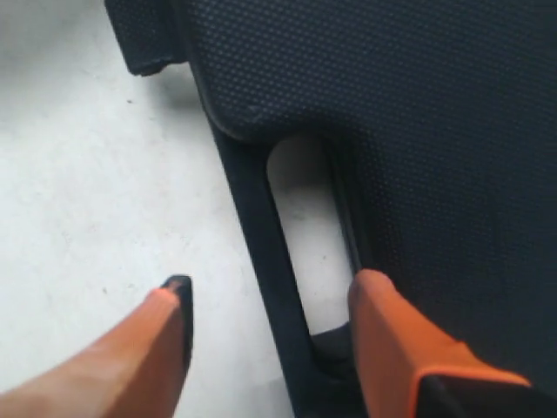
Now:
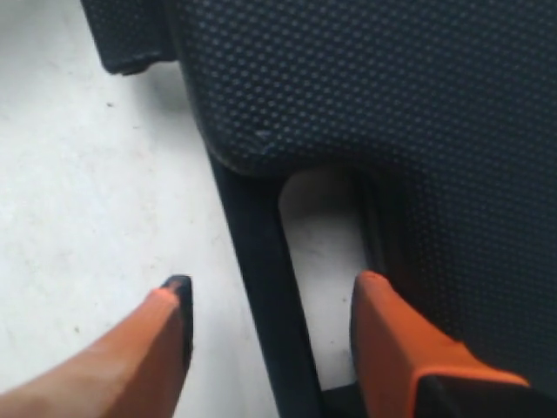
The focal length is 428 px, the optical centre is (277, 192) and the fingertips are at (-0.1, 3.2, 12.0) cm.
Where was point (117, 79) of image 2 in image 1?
[136, 80]
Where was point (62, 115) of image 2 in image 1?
[92, 112]
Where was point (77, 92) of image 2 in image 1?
[103, 92]
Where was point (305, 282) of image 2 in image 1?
[292, 241]
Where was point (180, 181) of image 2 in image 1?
[187, 162]
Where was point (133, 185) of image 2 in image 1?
[149, 167]
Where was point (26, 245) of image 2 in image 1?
[62, 220]
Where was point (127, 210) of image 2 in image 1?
[145, 187]
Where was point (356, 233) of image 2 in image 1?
[330, 200]
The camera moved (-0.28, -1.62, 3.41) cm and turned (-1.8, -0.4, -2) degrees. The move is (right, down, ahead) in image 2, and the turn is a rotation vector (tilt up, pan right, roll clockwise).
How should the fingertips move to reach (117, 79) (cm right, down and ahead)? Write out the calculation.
In image 1: (136, 80)
Lens distortion: small
With the camera's turn undone = (136, 80) rotated by (1.8, 0.4, 2) degrees = (142, 61)
Disparity in x = 142 - 117 = 25 px
Pixels from centre = 142 - 277 = -135 px
Depth = (focal length × move right - pixels from centre × move ahead) / disparity = (428 × (-0.28) - (-135) × 3.41) / 25 = (-119.84 - (-460.35)) / 25 = 340.51 / 25 = 13.6 cm
Right of the camera = (x - centre x) × depth / focal length = (117 - 277) × 13.6 / 428 = -5.1 cm
Down from the camera = (y - centre y) × depth / focal length = (79 - 192) × 13.6 / 428 = -3.6 cm
Offset = (right, down, depth) - fingertips = (-5.1, -3.6, 13.6) - (-0.1, 3.2, 12.0) = (-5.0, -6.8, 1.6) cm
If I closed now, would that point be between the fingertips? no
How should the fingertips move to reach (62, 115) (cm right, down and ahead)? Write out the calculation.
In image 1: (92, 112)
Lens distortion: small
With the camera's turn undone = (92, 112) rotated by (1.8, 0.4, 2) degrees = (97, 92)
Disparity in x = 97 - 62 = 35 px
Pixels from centre = 97 - 277 = -180 px
Depth = (focal length × move right - pixels from centre × move ahead) / disparity = (428 × (-0.28) - (-180) × 3.41) / 35 = (-119.84 - (-613.8)) / 35 = 493.96 / 35 = 14.1 cm
Right of the camera = (x - centre x) × depth / focal length = (62 - 277) × 14.1 / 428 = -7.1 cm
Down from the camera = (y - centre y) × depth / focal length = (115 - 192) × 14.1 / 428 = -2.5 cm
Offset = (right, down, depth) - fingertips = (-7.1, -2.5, 14.1) - (-0.1, 3.2, 12.0) = (-7.0, -5.7, 2.1) cm
If I closed now, would that point be between the fingertips? no
